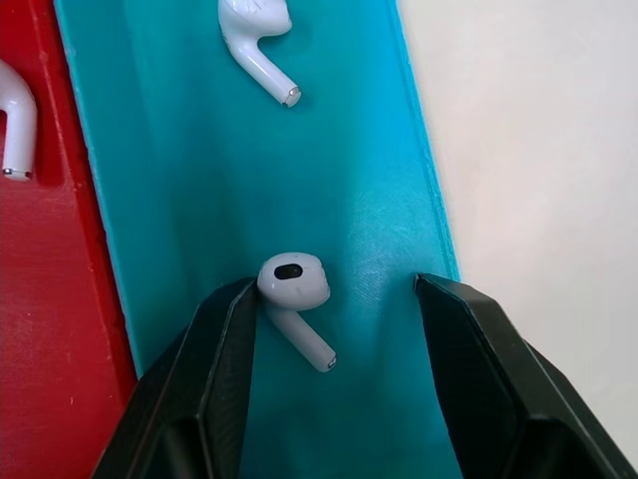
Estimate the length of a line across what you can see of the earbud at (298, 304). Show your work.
Physical span ≈ 3.1 cm
Opposite edges: (283, 254), (318, 370)
Span in the image = sqrt((318 - 283)^2 + (370 - 254)^2) = 121 px
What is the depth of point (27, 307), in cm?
8.8
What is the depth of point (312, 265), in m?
0.10
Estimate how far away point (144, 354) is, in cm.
7.7
